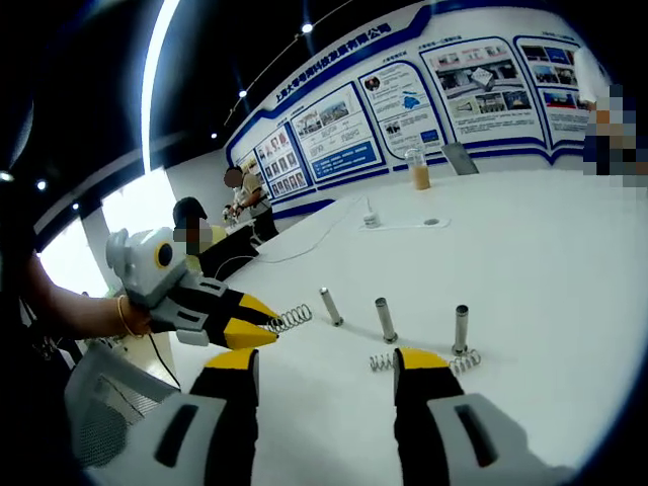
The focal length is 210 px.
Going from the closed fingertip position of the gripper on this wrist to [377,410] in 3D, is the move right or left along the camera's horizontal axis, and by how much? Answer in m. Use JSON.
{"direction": "right", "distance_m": 0.040}

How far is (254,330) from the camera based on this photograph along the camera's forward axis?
0.567 ft

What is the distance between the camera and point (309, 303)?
1.172 ft

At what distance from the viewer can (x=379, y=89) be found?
172.9 cm

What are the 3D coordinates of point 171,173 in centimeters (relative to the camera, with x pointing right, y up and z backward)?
(-342.1, 168.3, -352.2)

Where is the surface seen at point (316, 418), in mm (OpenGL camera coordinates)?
(-11, -161, -157)

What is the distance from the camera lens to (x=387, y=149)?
6.913ft

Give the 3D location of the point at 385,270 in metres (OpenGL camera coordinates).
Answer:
(0.100, -0.036, -0.362)

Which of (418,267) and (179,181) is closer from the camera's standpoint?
(418,267)

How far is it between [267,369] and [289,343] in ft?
0.164

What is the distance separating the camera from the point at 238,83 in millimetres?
2479

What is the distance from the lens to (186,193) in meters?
3.835

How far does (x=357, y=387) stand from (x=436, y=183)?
0.907 metres

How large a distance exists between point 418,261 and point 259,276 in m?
0.409

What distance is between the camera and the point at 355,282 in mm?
363

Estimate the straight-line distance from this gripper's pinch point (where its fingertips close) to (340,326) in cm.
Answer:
15.7

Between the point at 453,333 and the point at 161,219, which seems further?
the point at 161,219

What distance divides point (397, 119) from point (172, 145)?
14.438 ft

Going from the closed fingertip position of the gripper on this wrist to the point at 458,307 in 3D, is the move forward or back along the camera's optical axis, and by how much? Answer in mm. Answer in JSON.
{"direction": "forward", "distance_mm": 27}

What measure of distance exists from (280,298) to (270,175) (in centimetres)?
366.6

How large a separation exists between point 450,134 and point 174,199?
4927mm

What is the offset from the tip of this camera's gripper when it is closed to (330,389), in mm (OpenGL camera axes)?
(-1, -82, -62)

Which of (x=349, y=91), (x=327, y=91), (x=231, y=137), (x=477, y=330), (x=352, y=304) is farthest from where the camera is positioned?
(x=231, y=137)

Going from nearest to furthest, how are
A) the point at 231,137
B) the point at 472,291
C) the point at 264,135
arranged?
1. the point at 472,291
2. the point at 264,135
3. the point at 231,137

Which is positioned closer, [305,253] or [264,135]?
[305,253]

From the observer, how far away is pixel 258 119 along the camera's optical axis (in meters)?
3.056

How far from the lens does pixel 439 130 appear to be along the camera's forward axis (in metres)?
1.614
